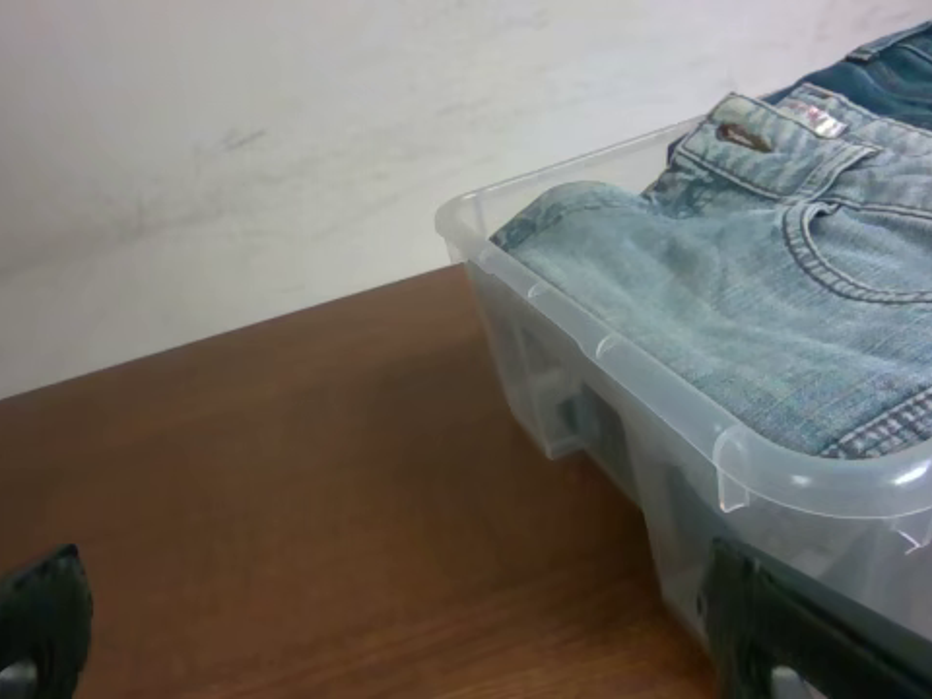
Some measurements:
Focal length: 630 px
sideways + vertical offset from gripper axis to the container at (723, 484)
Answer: Right by 8.9cm / down by 3.6cm.
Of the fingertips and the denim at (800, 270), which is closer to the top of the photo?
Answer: The denim at (800, 270).
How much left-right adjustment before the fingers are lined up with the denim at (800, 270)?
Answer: Right by 15.8cm.
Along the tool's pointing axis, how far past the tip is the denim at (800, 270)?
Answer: Roughly 16.5cm.
